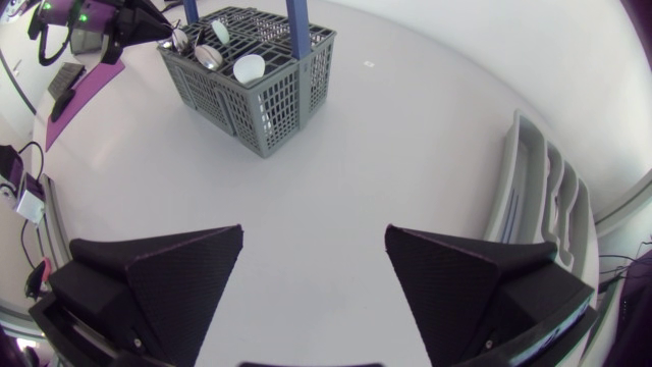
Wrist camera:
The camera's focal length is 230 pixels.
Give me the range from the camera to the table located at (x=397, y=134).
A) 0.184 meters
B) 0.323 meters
B
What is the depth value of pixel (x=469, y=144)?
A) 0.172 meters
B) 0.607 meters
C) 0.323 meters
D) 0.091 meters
C
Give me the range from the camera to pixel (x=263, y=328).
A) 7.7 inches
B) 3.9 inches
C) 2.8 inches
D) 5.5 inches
A
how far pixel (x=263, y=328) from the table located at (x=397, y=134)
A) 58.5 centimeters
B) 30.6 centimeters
B
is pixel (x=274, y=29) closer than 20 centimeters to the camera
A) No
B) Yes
A
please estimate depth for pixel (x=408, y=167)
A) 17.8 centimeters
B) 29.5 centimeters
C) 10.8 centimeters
B
